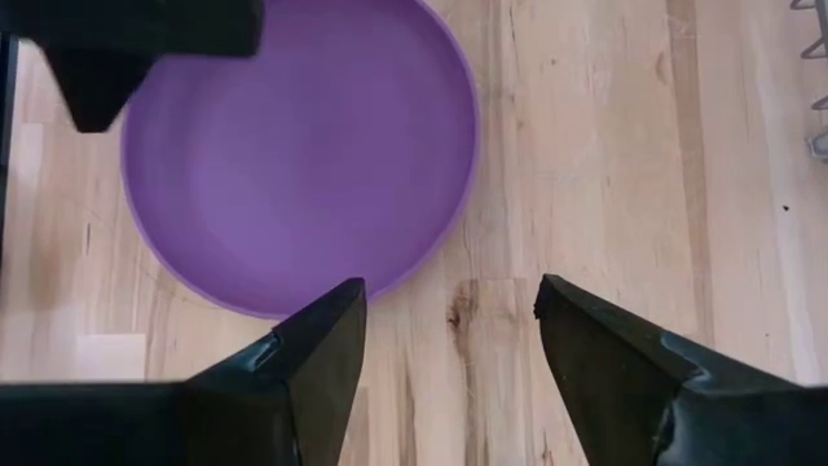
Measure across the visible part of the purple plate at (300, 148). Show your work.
Real span ≈ 19.5 cm
Edges: (123, 158), (475, 158)
Apparent span = 475 - 123 = 352 px
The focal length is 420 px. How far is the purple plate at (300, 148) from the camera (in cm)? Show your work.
Depth = focal length · real span / apparent span = 420 · 19.5 / 352 = 23.3 cm
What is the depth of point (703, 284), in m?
0.218
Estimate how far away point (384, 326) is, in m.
0.231
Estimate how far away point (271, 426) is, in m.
0.053
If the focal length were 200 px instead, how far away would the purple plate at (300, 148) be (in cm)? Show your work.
Depth = focal length · real span / apparent span = 200 · 19.5 / 352 = 11.1 cm
